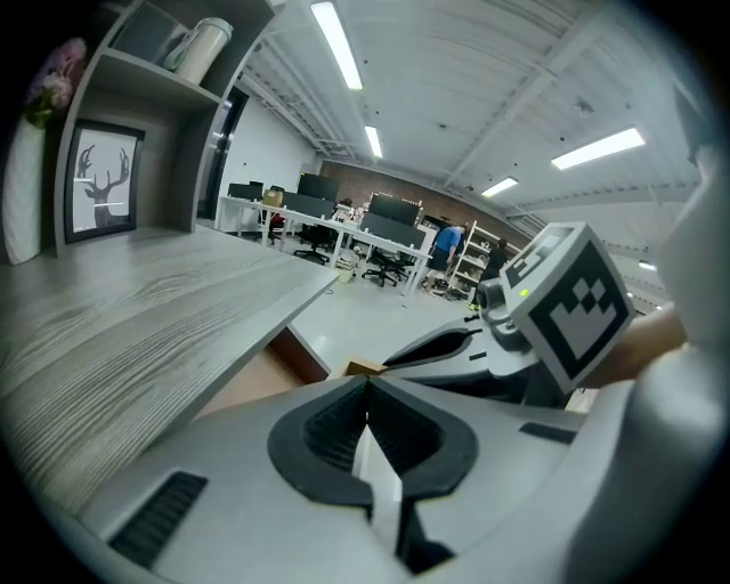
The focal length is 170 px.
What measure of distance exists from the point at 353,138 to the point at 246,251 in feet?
14.99

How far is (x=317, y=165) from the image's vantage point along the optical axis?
433.3 cm

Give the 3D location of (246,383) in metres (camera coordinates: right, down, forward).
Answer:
(-0.150, 0.120, 0.183)

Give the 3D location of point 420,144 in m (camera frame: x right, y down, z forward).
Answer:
(1.147, -2.949, 2.745)

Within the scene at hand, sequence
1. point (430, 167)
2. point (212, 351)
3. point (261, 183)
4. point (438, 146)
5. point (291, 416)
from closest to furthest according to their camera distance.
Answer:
point (291, 416) → point (212, 351) → point (261, 183) → point (438, 146) → point (430, 167)

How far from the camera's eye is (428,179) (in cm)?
395.0

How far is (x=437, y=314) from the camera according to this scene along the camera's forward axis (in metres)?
2.47

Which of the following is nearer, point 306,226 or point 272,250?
point 272,250

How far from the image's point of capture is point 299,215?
2135mm

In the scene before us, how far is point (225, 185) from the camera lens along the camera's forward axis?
2.29m

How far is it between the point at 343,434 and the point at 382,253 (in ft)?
9.64

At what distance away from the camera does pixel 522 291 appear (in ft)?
0.22

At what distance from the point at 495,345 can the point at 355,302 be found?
1.88 meters

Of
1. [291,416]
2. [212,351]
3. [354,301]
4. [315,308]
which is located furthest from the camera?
[354,301]

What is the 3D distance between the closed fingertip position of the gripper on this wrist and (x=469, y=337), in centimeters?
8.1

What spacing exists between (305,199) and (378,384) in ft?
8.30

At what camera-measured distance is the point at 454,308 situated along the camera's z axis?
3.11m

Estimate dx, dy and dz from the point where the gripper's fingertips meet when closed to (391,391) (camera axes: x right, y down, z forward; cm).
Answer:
(0.7, 0.0, -2.7)

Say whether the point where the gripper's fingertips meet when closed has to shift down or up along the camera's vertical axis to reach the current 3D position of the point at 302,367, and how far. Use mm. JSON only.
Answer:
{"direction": "down", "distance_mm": 69}

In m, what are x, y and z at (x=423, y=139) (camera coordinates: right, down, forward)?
(1.154, -2.888, 2.557)

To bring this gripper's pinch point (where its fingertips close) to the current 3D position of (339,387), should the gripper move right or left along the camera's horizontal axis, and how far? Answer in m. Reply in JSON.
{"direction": "left", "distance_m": 0.021}

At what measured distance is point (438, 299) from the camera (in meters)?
3.35

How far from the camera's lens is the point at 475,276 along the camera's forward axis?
4.04 meters

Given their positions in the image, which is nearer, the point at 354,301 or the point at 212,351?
the point at 212,351

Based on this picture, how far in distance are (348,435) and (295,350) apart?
0.19m

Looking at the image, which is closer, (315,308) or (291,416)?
(291,416)

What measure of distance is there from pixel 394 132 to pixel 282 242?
10.032 feet
